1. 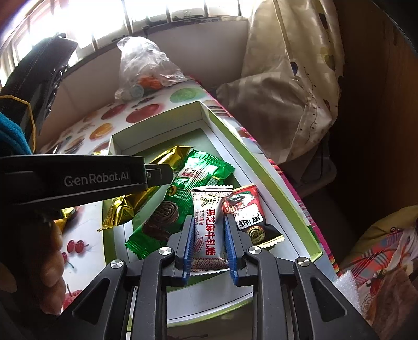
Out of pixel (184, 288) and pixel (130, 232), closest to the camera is pixel (184, 288).
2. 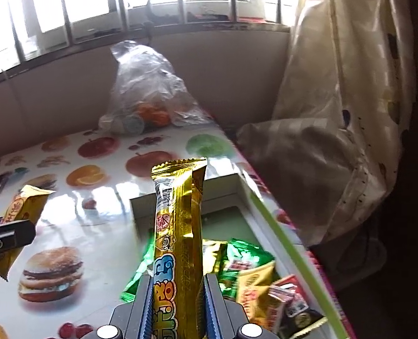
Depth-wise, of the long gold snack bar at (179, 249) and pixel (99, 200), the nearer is the long gold snack bar at (179, 249).
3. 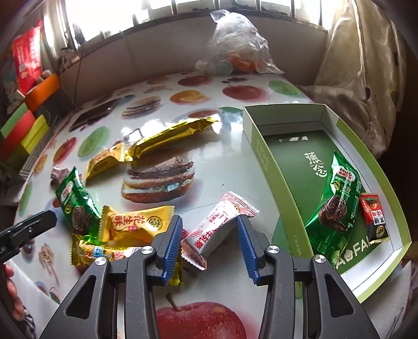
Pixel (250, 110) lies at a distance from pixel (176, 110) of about 6 inches.
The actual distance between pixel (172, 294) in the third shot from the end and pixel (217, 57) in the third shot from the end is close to 26 inches.
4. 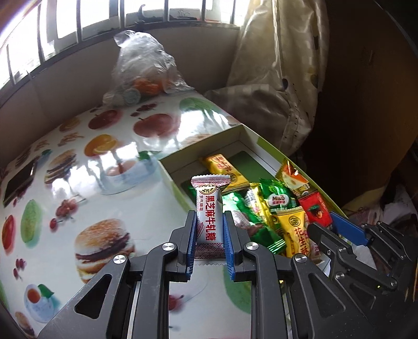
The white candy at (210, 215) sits 4 inches from the camera.
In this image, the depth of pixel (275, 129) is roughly 20 inches.
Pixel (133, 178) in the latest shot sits 8 inches from the camera.
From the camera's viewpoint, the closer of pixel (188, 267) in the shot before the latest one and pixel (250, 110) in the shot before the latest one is pixel (188, 267) in the shot before the latest one.
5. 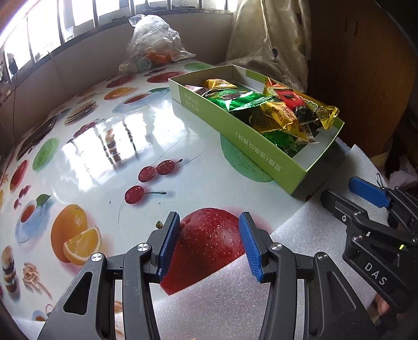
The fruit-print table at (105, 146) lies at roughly 7 inches from the camera.
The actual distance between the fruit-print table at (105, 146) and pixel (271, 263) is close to 9 inches.
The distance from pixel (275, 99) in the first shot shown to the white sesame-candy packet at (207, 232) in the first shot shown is 19 inches.
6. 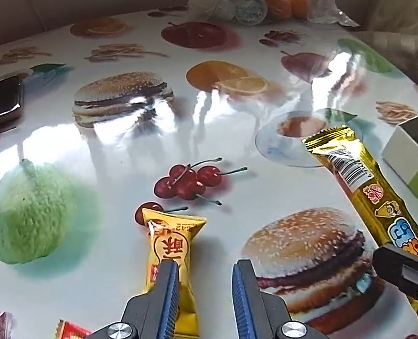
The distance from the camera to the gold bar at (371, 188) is 6 inches.
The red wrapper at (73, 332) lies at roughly 6 inches from the camera.
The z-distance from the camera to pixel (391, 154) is 9 inches.
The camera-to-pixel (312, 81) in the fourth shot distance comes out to 15 inches.
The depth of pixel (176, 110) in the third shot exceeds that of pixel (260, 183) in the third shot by 4 inches.
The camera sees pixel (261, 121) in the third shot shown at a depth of 8 inches.
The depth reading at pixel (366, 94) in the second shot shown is 19 inches.
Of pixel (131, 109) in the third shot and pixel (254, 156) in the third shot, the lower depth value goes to pixel (254, 156) in the third shot.
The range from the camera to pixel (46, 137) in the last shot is 9 inches.
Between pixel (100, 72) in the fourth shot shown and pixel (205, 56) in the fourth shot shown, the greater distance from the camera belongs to pixel (205, 56) in the fourth shot shown.
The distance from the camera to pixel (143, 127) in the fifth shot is 8 inches.
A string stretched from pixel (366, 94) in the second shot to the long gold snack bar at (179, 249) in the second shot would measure 22 inches.
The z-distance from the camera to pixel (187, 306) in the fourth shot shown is 5 inches.
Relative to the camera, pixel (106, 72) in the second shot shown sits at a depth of 22 inches.
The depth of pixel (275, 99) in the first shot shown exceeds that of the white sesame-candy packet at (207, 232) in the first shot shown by 12 inches.
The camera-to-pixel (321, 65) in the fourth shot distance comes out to 14 inches.
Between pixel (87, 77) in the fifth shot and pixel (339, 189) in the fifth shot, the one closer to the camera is pixel (339, 189) in the fifth shot.
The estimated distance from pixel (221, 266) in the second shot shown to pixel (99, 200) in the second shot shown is 9 inches.
